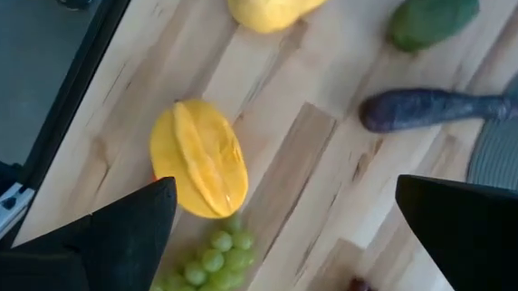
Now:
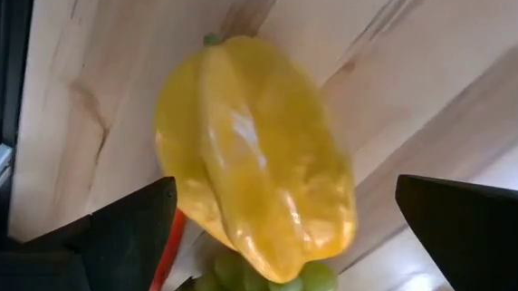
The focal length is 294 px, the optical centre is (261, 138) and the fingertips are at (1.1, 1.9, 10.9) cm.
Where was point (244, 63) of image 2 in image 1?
[194, 109]
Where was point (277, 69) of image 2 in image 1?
[208, 112]
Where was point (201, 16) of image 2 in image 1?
[172, 97]
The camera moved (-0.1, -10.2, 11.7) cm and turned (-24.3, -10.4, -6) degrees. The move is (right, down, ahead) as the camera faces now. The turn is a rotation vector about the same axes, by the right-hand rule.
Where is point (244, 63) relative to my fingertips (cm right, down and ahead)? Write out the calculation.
In image 1: (194, 109)
Lens distortion: small
Without the rotation = (194, 109) rotated by (24.3, 10.4, 6) degrees = (254, -34)
Parallax in y = -34 - 63 = -97 px
Pixels from centre = -34 - 138 = -172 px
Depth = (focal length * move down - pixels from centre * move ahead) / parallax = (294 * (-10.2) - (-172) * 11.7) / (-97) = (-2998.8 - (-2012.4)) / (-97) = -986.4 / (-97) = 10.2 cm
Right of the camera = (x - centre x) * depth / focal length = (244 - 261) * 10.2 / 294 = -0.6 cm
Down from the camera = (y - centre y) * depth / focal length = (63 - 138) * 10.2 / 294 = -2.6 cm
Offset = (right, down, depth) - fingertips = (-0.6, -2.6, 10.2) - (1.1, 1.9, 10.9) = (-1.7, -4.5, -0.7) cm
If I closed now, would that point be between the fingertips? no
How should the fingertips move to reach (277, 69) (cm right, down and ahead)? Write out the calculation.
In image 1: (208, 112)
Lens distortion: small
Without the rotation = (208, 112) rotated by (24.3, 10.4, 6) degrees = (270, -29)
Parallax in y = -29 - 69 = -98 px
Pixels from centre = -29 - 138 = -167 px
Depth = (focal length * move down - pixels from centre * move ahead) / parallax = (294 * (-10.2) - (-167) * 11.7) / (-98) = (-2998.8 - (-1953.9)) / (-98) = -1044.9 / (-98) = 10.7 cm
Right of the camera = (x - centre x) * depth / focal length = (277 - 261) * 10.7 / 294 = 0.6 cm
Down from the camera = (y - centre y) * depth / focal length = (69 - 138) * 10.7 / 294 = -2.5 cm
Offset = (right, down, depth) - fingertips = (0.6, -2.5, 10.7) - (1.1, 1.9, 10.9) = (-0.5, -4.4, -0.2) cm
If I closed now, would that point be between the fingertips? no
